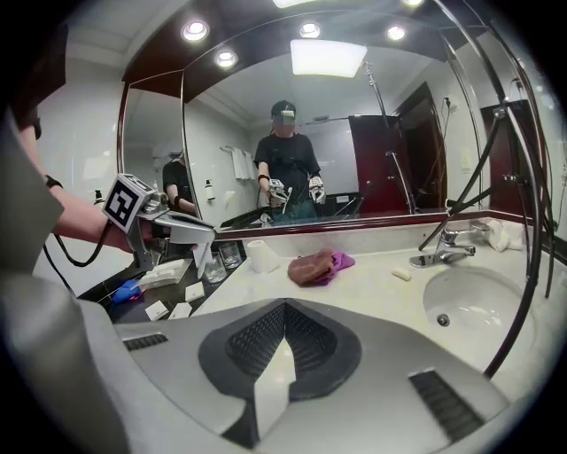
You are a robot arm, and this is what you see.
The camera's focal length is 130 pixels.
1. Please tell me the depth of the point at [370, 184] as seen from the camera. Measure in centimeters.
144.6 centimeters
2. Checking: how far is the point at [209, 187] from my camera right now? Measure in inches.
38.2 inches
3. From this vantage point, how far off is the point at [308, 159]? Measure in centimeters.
100.1 centimeters
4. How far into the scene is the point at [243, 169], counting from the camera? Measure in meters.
1.470 meters
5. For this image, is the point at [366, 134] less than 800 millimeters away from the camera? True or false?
False
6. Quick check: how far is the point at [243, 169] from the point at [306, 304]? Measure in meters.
1.659 meters
